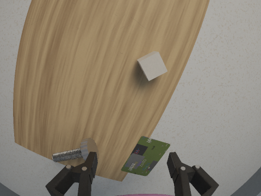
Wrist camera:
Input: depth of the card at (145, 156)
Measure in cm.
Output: Close to 22.8 centimetres.
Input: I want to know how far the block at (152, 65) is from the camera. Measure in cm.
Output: The block at (152, 65) sits about 15.3 centimetres away.
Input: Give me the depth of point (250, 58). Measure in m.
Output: It's roughly 0.178 metres from the lens.
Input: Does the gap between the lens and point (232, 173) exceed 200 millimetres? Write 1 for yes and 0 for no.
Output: 1
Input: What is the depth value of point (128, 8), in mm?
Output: It's roughly 150 millimetres from the lens.
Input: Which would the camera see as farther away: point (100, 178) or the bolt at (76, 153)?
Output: It would be point (100, 178).
